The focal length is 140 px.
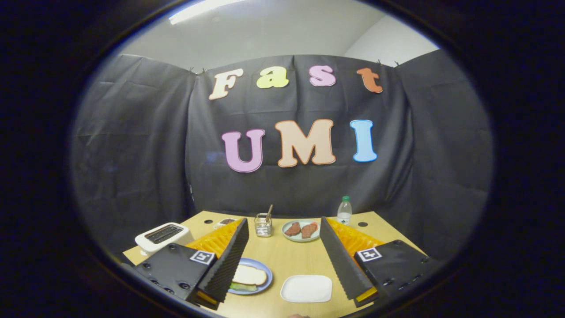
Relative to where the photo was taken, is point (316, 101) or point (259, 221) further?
point (316, 101)

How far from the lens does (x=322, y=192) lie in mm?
839

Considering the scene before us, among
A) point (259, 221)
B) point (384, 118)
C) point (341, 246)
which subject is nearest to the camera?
point (341, 246)

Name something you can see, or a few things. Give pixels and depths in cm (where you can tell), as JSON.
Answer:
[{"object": "small glass jar", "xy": [263, 225]}, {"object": "wooden table", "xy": [283, 256], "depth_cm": 44.1}, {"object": "pale green plate", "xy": [299, 236], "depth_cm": 58.1}, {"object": "blue plate", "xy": [269, 275]}, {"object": "water bottle", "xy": [344, 211]}, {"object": "small dish", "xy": [226, 222]}]

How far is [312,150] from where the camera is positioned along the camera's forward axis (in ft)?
2.69

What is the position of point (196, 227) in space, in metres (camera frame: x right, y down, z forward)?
(-0.479, 0.383, 0.589)

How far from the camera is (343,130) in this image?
784 mm

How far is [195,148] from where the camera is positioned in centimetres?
89.6

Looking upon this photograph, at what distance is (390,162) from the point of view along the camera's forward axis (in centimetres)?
73.3

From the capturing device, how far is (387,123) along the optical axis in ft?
2.40

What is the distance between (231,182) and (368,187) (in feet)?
2.87

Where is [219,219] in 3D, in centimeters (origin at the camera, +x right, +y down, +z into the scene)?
(-38.8, 36.4, 71.6)

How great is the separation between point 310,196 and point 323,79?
0.86 metres

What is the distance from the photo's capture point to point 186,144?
35.57 inches

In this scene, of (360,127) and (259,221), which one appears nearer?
(259,221)

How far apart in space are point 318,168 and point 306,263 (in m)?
0.58

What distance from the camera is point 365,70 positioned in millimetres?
712

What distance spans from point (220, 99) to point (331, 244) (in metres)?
1.09
